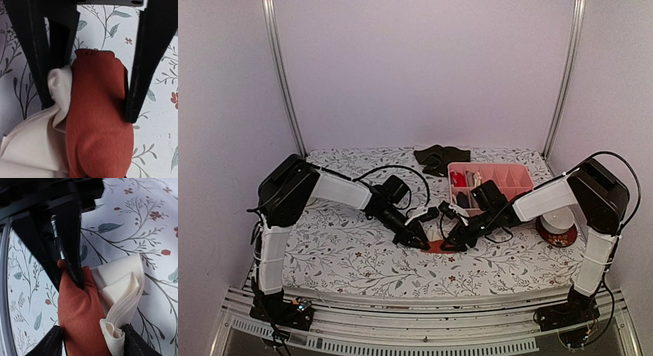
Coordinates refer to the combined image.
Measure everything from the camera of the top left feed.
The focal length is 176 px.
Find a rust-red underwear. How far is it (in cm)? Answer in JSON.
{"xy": [96, 144], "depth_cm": 8.4}
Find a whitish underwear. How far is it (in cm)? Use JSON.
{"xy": [26, 167], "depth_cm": 9.4}
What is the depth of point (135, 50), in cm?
7.4
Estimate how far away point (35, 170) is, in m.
0.096
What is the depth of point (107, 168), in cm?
7.9
